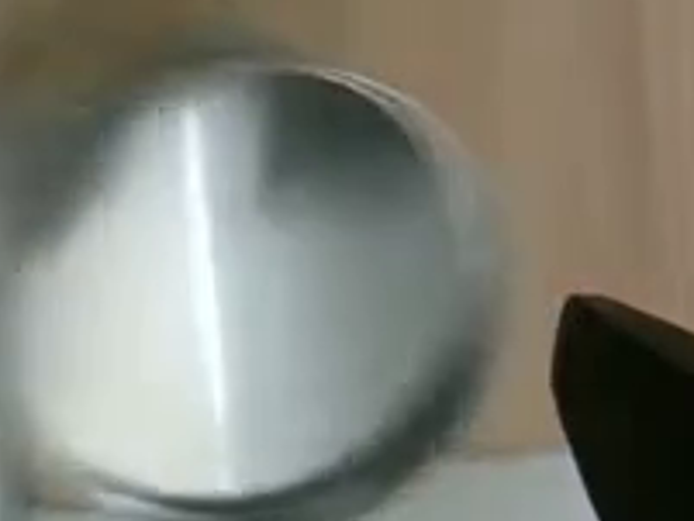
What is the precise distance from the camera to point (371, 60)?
249 mm

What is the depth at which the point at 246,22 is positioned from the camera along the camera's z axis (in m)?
0.238

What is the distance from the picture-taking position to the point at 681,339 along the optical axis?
0.103m

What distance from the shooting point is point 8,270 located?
0.281m

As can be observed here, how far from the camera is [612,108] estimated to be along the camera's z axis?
0.883 feet

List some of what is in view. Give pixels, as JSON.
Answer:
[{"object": "can", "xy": [233, 332]}]

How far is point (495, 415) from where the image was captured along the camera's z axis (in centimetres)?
28.5

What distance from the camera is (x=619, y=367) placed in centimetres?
10.5

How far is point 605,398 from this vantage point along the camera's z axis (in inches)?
4.22
